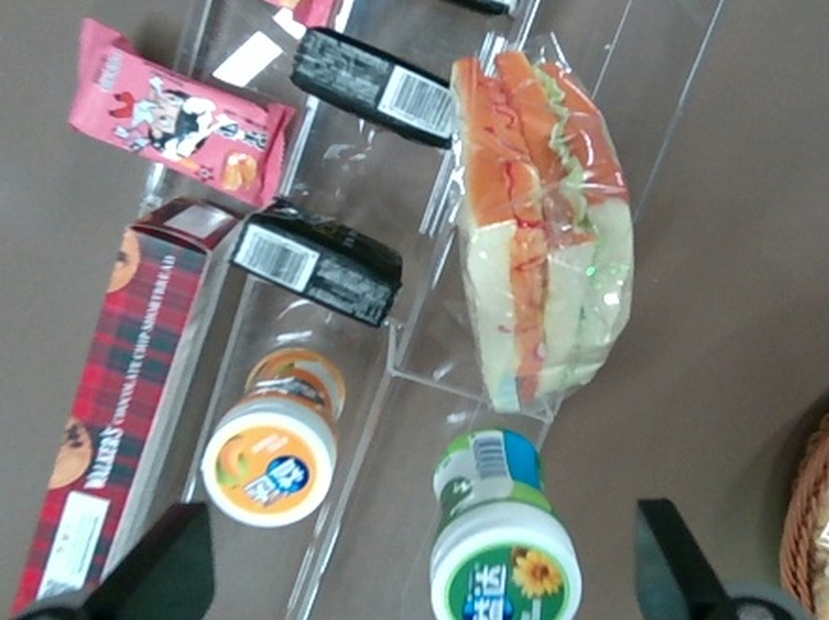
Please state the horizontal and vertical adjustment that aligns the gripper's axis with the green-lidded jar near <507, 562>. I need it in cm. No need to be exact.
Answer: Right by 2 cm, then down by 7 cm.
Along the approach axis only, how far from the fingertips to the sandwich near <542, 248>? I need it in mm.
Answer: 59 mm.
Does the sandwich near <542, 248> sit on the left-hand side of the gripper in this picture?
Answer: No.
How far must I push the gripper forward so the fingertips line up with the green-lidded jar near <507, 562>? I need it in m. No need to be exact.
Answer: 0.09 m.
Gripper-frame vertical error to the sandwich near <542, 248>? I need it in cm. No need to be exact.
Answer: Up by 5 cm.
